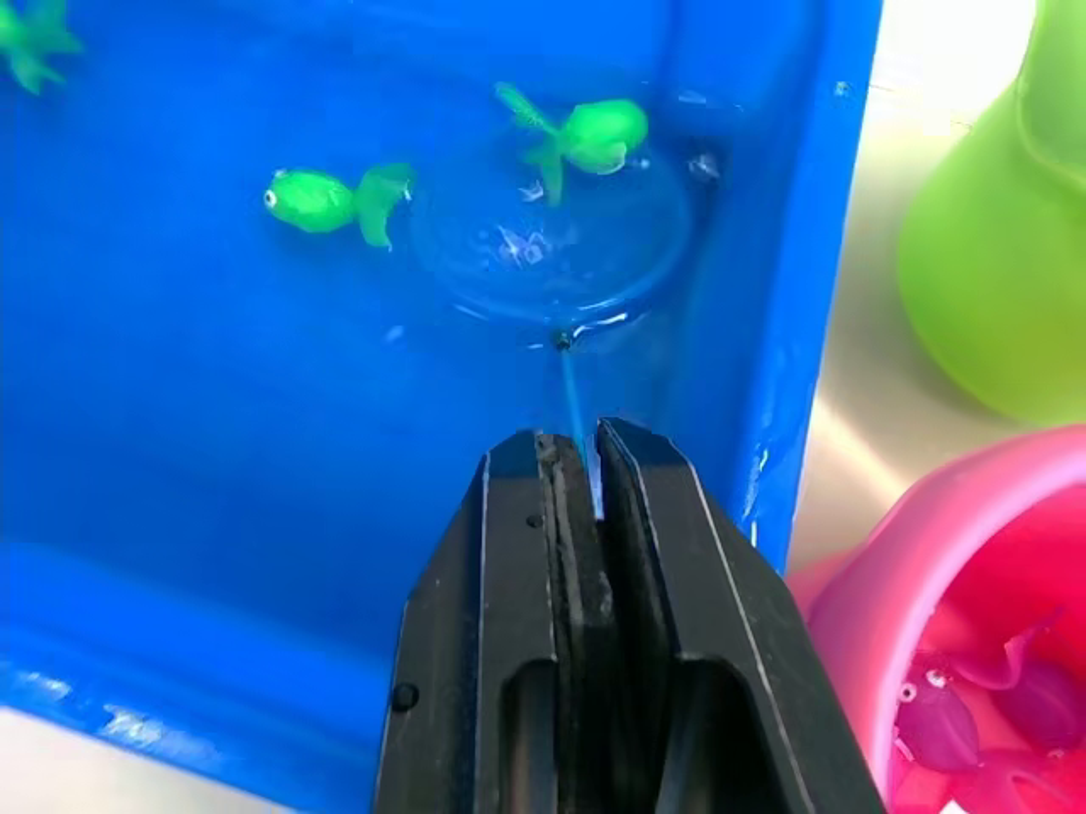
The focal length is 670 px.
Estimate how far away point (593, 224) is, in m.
0.178
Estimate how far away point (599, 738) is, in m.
0.061
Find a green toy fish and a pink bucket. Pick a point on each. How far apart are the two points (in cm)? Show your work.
Green toy fish: pixel (314, 202), depth ≈ 16.8 cm
Pink bucket: pixel (903, 584), depth ≈ 9.4 cm
Difference in the image plane ≈ 13.3 cm
Depth difference = 16.8 - 9.4 = 7.4 cm
Total distance = √(difference in the image plane² + depth difference²) = √(13.3² + 7.4²) = 15.2 cm
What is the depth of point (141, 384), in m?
0.168
